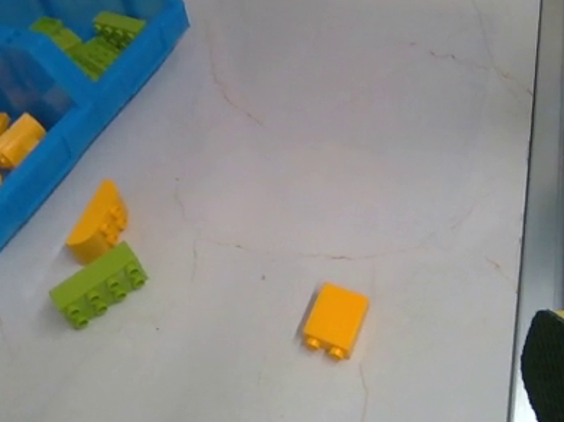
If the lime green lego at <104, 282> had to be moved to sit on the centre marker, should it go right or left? Right
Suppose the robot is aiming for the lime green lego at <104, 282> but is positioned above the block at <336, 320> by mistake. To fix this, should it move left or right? Left
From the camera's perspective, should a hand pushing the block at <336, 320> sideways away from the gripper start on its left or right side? Left
